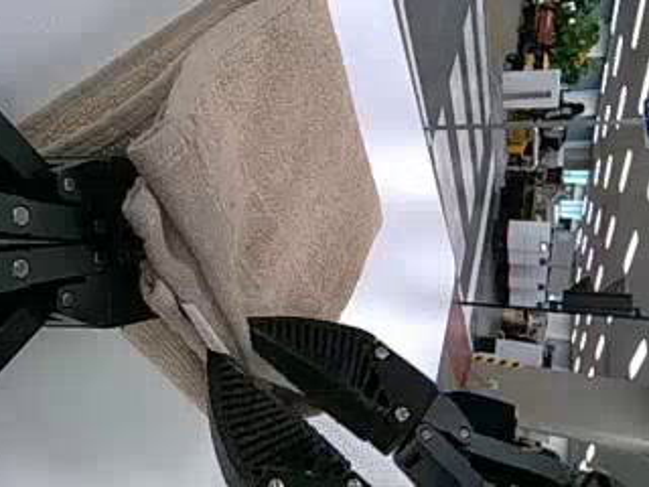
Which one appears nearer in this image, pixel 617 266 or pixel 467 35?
pixel 467 35

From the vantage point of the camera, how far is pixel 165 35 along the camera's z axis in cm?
19.8

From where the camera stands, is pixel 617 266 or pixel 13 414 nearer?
pixel 13 414

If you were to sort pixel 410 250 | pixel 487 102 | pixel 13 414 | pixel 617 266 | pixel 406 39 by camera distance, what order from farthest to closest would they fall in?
1. pixel 617 266
2. pixel 487 102
3. pixel 406 39
4. pixel 410 250
5. pixel 13 414

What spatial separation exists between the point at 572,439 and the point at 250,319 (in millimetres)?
6346

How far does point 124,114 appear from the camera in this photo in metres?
0.176

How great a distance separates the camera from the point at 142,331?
18.9 centimetres

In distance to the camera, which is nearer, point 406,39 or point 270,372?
point 270,372

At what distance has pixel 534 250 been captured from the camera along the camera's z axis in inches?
306.23

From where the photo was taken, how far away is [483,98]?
19.016 ft

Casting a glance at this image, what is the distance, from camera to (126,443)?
20.2 centimetres

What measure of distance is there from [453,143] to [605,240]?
16.232 ft

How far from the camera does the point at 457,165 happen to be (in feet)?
15.295

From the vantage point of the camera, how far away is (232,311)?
172 mm

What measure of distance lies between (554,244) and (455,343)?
377.7 cm

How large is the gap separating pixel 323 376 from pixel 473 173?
586.2 centimetres

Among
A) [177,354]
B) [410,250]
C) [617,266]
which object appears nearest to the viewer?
[177,354]

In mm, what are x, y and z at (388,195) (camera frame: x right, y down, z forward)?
(73, -54, 495)

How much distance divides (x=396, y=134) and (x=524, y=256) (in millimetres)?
8204

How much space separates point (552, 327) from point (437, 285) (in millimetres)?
8215

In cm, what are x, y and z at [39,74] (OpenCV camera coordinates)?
(-10.0, -6.0, 15.9)

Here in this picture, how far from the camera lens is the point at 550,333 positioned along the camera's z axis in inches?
307.63

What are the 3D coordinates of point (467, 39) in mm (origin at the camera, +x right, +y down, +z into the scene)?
(1546, -2203, 4634)
